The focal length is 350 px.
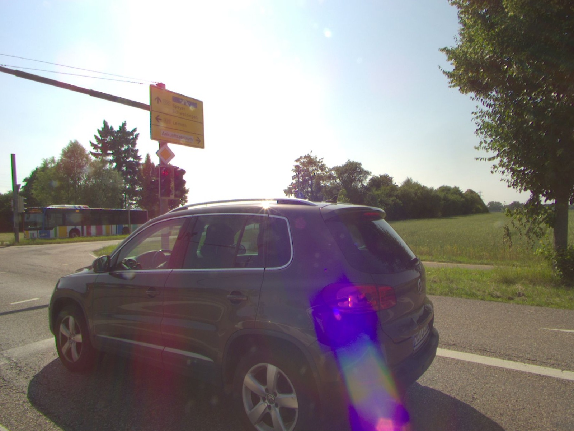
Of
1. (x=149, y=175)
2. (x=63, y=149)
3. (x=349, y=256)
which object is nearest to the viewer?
(x=349, y=256)

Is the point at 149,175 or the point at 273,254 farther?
the point at 149,175

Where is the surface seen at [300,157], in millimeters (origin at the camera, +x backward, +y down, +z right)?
(-69736, -11014, 2816)

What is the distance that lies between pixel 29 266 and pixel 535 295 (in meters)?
15.1

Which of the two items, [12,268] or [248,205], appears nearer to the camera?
[248,205]

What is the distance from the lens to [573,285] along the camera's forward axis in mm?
7387

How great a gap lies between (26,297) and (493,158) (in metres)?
11.3

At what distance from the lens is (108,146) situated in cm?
6198

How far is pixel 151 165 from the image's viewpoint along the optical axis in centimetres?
6143

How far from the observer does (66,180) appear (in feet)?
143

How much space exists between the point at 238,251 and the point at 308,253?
59cm

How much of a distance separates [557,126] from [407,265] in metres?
6.48

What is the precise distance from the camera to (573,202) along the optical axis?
25.1ft

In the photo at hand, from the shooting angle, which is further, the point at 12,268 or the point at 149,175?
the point at 149,175

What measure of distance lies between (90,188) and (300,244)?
166 ft

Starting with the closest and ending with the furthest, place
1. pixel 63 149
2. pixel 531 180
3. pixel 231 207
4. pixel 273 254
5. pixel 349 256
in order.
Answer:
pixel 349 256
pixel 273 254
pixel 231 207
pixel 531 180
pixel 63 149

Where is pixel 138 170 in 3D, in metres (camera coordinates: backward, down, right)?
(-63.60, -7.63, -26.01)

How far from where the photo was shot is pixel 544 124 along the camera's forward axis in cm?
680

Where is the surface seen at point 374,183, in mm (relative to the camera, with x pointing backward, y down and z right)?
(-48943, -4255, 12338)

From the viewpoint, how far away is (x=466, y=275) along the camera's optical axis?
9302 mm

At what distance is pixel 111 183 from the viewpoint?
47720 millimetres

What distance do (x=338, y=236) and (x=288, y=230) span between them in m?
0.39

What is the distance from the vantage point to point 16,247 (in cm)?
2340
